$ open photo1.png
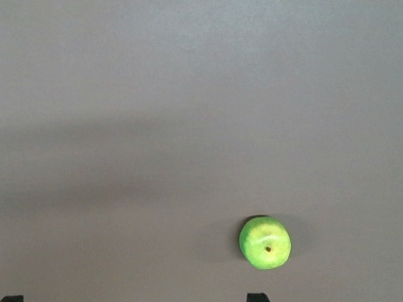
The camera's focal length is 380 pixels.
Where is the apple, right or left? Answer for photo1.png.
right

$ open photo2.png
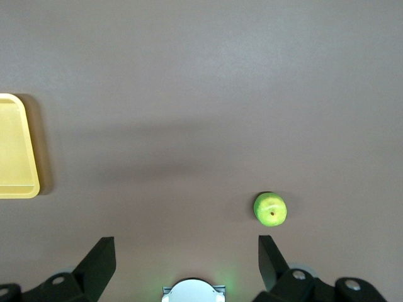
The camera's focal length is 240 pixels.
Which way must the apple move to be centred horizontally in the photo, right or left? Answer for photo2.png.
left

